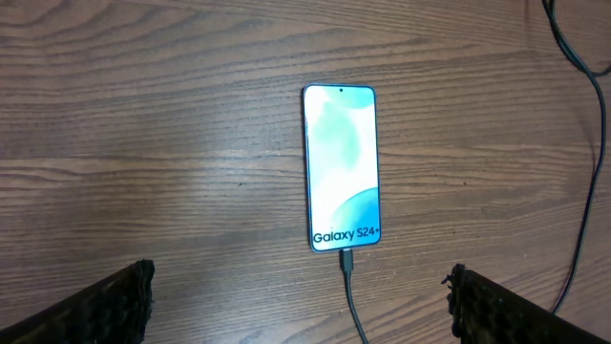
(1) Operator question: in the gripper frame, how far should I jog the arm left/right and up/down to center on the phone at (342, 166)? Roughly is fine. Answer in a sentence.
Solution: Move 3 cm right and 5 cm down.
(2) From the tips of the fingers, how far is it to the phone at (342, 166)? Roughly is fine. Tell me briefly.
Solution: 21 cm from the fingertips.
